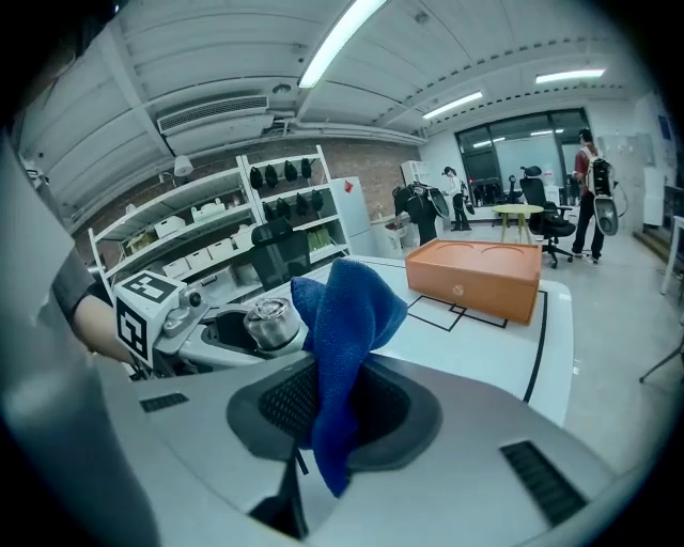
**Question:** What's the length of the vector from the blue cloth at pixel (347, 322) to the point at (296, 173)? Roughly is fine.
**Answer:** Roughly 2.1 meters

**Question:** how far away is the point at (356, 143) from the camera in this shot
Roughly is fine.
**Answer:** Roughly 2.8 meters

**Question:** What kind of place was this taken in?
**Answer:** It looks like an indoor workshop or lab with shelves, office chairs and strip lights on the ceiling.

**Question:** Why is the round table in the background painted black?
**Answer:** It isn't black; its top is yellow-green.

**Question:** From where this photo was taken, how far away is the point at (200, 215)? Roughly is fine.
**Answer:** Roughly 1.3 meters

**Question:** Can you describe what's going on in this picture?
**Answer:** A gripper holds up a blue cloth near a white table with an orange-brown box on it, while people stand in the background of a large room.

**Question:** If I'm looking through this camera, how far away is the point at (376, 299)? Roughly is fine.
**Answer:** Roughly 0.1 meters

